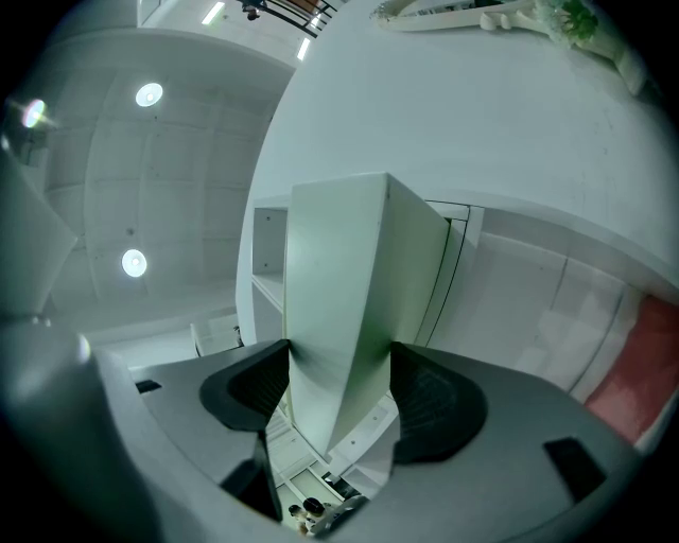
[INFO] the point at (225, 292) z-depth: 353.9 centimetres
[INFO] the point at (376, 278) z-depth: 6.7 centimetres
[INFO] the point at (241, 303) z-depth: 167.9 centimetres
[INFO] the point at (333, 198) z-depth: 7.0 centimetres
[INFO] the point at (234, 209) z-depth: 381.1 centimetres
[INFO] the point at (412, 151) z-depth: 31.0 centimetres
